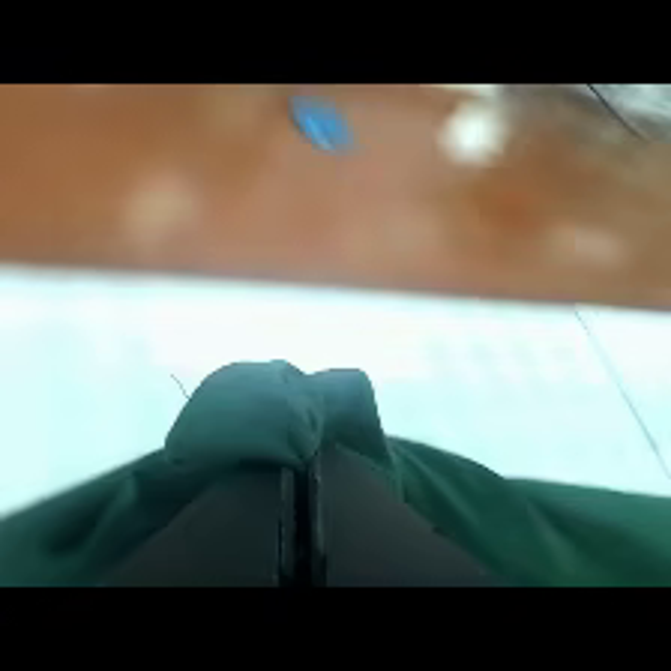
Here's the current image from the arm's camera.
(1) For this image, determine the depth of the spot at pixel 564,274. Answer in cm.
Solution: That's 118.9 centimeters.
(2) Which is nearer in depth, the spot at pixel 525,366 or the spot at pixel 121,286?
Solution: The spot at pixel 121,286 sits closer.
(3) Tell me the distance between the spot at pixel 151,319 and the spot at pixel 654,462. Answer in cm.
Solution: 69.2 centimeters
